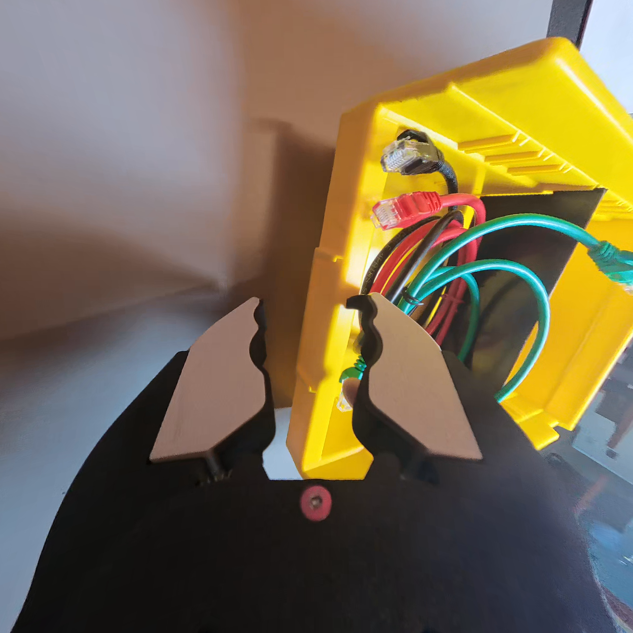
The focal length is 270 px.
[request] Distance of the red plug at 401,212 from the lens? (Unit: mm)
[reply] roughly 115 mm
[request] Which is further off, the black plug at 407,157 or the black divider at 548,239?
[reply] the black divider
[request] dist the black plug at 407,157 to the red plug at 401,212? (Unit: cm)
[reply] roughly 2.0 cm
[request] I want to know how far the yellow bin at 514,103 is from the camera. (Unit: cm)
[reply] roughly 9.0 cm
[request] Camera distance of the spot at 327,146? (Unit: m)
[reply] roughly 0.151 m
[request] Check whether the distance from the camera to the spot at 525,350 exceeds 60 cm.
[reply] no
